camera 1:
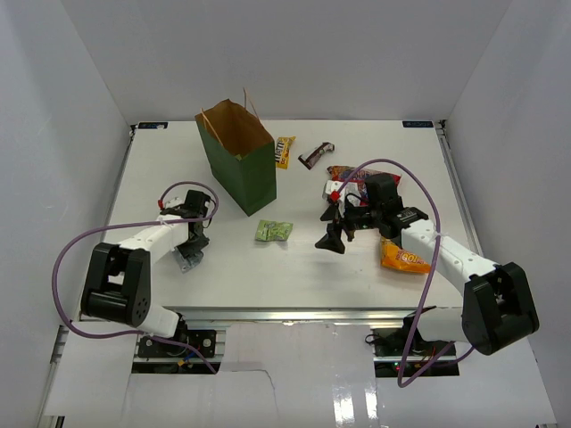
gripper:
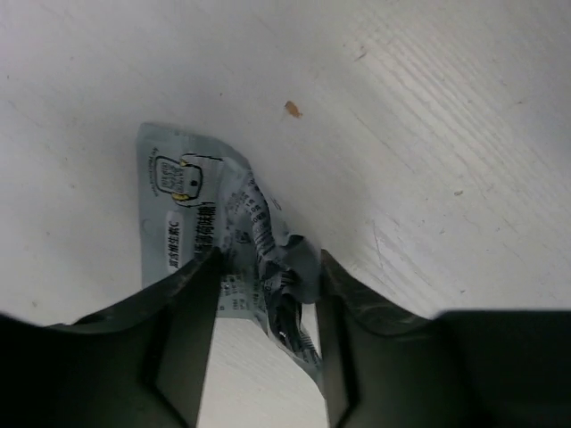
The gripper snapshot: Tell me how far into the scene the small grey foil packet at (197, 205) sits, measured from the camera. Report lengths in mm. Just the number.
142

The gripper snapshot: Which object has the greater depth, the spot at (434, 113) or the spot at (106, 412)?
spot at (434, 113)

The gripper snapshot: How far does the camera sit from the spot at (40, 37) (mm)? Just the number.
127

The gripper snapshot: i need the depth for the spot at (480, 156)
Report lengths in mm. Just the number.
129

